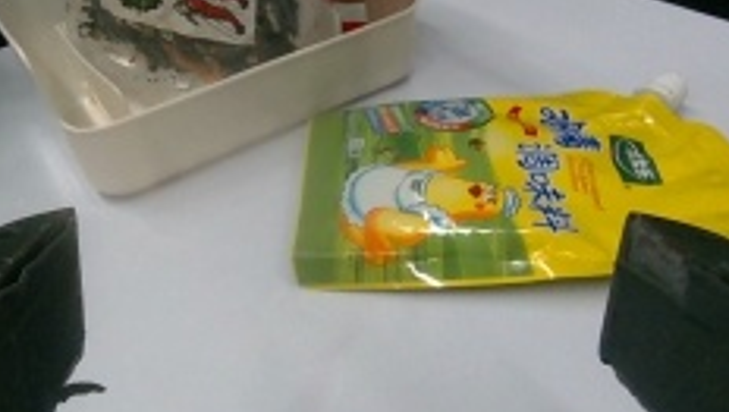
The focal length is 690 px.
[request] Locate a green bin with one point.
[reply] I can't tell, because I don't see any green bin.
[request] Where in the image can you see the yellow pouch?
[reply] <523, 187>
